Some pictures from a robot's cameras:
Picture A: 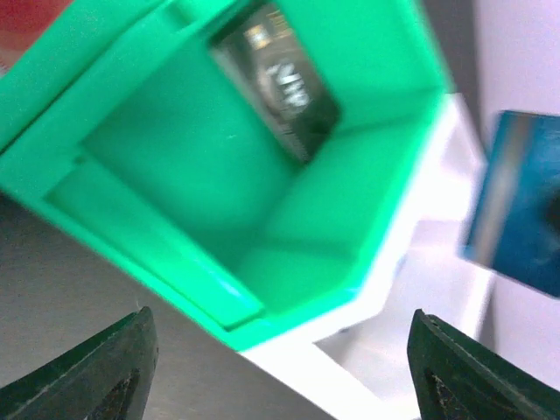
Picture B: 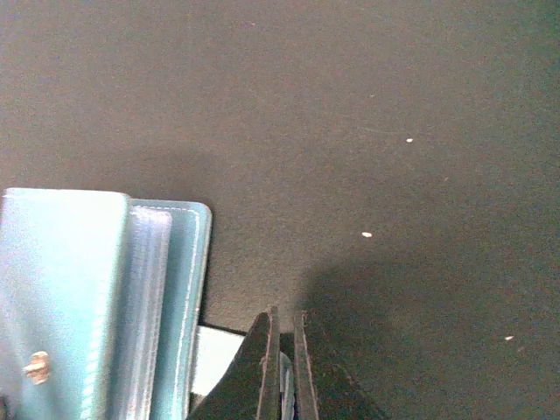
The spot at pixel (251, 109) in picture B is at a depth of 0.123 meters.
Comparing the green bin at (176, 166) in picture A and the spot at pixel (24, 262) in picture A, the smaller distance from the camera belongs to the spot at pixel (24, 262) in picture A.
